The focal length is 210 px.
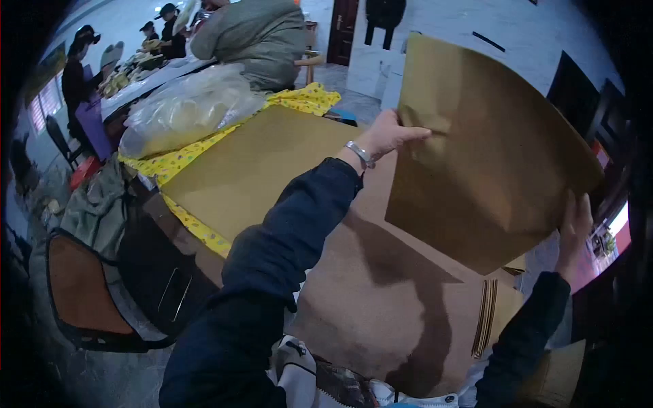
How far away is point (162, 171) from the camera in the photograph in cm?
57.2

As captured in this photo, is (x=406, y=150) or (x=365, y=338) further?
(x=365, y=338)

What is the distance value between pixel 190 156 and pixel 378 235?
2.418ft

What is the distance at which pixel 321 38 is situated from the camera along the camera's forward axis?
11.141 feet

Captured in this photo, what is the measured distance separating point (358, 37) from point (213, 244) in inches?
115.93

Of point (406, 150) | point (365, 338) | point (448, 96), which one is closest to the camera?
point (448, 96)

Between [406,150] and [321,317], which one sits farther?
[321,317]

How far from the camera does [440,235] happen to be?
1.430 feet

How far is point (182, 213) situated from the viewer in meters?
0.493

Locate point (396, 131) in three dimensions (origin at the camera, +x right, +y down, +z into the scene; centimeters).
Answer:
(10.8, -11.2, 29.3)

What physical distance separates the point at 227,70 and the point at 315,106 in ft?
1.616

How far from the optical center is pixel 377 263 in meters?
0.547

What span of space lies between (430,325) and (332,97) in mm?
1112

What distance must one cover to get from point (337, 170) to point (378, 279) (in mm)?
356

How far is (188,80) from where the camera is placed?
0.582 metres

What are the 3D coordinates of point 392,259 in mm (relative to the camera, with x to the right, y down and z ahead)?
(190, 155, 562)

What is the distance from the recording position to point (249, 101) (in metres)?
0.864

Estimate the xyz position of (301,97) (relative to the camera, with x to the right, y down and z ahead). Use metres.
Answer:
(-0.131, -0.562, 0.990)

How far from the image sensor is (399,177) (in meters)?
0.413

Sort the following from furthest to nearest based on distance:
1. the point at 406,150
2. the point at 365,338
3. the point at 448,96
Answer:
the point at 365,338 → the point at 406,150 → the point at 448,96

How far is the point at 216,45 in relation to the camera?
74.5 cm

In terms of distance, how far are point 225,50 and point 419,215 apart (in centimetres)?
117.5
